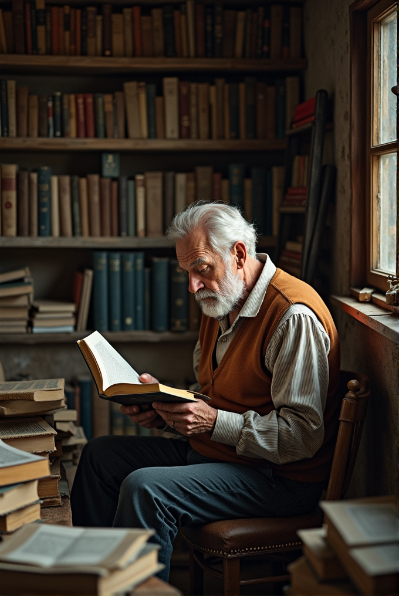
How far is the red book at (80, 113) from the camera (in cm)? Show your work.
Opposite edges: (80, 93), (81, 137)
Real size ~ 21.3 cm
Apparent size = sqrt((81 - 80)**2 + (137 - 93)**2) = 44 px
Focal length ~ 580 px
Depth = focal length * real size / apparent size = 580 * 21.3 / 44 = 280.8 cm
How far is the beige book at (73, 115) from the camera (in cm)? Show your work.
Opposite edges: (72, 93), (73, 138)
Real size ~ 21.4 cm
Apparent size = sqrt((73 - 72)**2 + (138 - 93)**2) = 45 px
Depth = focal length * real size / apparent size = 580 * 21.4 / 45 = 275.8 cm
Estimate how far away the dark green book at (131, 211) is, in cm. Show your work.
Opposite edges: (130, 179), (131, 236)
Real size ~ 28.5 cm
Apparent size = sqrt((131 - 130)**2 + (236 - 179)**2) = 57 px
Depth = focal length * real size / apparent size = 580 * 28.5 / 57 = 290.0 cm
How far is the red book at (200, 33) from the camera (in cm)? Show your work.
Opposite edges: (199, 4), (200, 57)
Real size ~ 25.5 cm
Apparent size = sqrt((200 - 199)**2 + (57 - 4)**2) = 53 px
Depth = focal length * real size / apparent size = 580 * 25.5 / 53 = 279.1 cm
